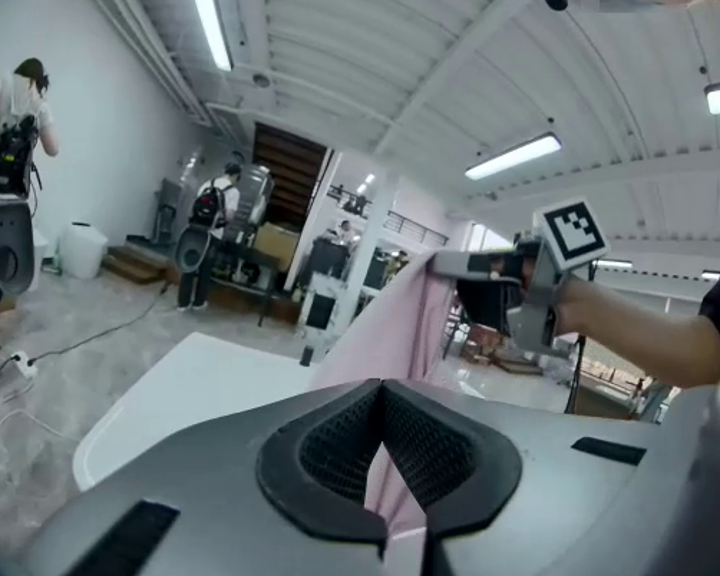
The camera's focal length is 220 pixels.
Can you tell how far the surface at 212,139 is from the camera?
About 350 cm.
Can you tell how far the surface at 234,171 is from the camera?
About 210 cm.
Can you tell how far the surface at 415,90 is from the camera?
About 160 cm.
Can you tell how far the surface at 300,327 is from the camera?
About 262 cm.
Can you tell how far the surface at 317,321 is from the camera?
About 268 cm.
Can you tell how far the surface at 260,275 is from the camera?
About 307 cm.
